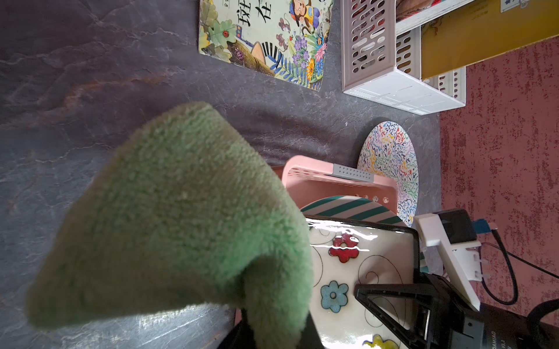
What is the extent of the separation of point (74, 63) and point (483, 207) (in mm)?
912

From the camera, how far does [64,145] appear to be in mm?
158

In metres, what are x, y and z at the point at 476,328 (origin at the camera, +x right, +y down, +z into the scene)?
(0.181, 0.132, 0.177)

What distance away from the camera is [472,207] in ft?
1.993

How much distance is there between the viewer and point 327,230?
245mm

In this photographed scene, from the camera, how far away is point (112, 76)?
0.572 ft

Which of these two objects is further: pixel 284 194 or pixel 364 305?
pixel 364 305

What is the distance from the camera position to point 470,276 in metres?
0.213

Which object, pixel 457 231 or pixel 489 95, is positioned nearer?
pixel 457 231

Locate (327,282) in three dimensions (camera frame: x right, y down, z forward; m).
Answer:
(0.062, 0.127, 0.242)

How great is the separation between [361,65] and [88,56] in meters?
0.338

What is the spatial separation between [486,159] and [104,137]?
864 mm

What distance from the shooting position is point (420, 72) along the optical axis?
31.7 cm

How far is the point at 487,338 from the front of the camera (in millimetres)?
181

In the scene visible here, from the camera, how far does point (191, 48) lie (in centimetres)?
21.0

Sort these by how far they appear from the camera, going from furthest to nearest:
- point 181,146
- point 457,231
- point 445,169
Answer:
point 445,169
point 457,231
point 181,146

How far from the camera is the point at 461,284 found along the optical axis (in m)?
0.200

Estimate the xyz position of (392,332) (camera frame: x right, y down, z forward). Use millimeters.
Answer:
(130, 168, 220)

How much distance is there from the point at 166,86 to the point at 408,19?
34.1 centimetres

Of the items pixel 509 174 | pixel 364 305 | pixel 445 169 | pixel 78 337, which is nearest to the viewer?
pixel 78 337

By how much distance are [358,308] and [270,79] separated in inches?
11.66

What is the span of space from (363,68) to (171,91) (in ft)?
0.933

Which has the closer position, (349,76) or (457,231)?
(457,231)
